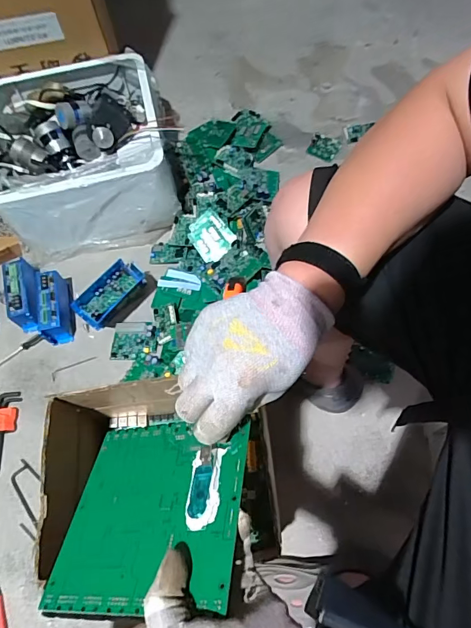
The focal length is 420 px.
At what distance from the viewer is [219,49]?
52.05 inches

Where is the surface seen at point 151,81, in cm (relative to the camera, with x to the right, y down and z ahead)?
(-19.6, -54.3, 99.9)

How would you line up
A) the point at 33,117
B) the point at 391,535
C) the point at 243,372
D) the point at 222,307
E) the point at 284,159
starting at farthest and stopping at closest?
the point at 284,159, the point at 33,117, the point at 391,535, the point at 222,307, the point at 243,372

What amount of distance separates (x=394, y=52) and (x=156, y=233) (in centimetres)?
93.3

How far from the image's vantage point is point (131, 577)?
292 millimetres

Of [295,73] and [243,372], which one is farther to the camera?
[295,73]

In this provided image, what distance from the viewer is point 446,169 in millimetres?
360

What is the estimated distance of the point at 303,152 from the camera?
1.156 metres

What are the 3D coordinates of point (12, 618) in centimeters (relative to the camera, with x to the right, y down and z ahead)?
(-39.7, 54.4, 73.2)

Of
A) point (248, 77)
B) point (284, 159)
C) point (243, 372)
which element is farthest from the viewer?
point (248, 77)

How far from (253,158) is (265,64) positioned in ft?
1.223

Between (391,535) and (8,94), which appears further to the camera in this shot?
(8,94)

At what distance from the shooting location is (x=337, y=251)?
344 mm

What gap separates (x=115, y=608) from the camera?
28.1 cm

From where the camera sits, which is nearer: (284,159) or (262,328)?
(262,328)

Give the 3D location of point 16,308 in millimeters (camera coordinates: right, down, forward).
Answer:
(-476, -11, 919)

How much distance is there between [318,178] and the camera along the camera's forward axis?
1.496 ft

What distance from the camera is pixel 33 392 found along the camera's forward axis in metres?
0.914

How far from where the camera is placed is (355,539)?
757mm

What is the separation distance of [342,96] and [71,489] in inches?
47.87

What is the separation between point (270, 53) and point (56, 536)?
1.425 meters

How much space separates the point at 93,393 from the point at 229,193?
0.645 metres

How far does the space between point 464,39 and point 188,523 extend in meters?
1.678
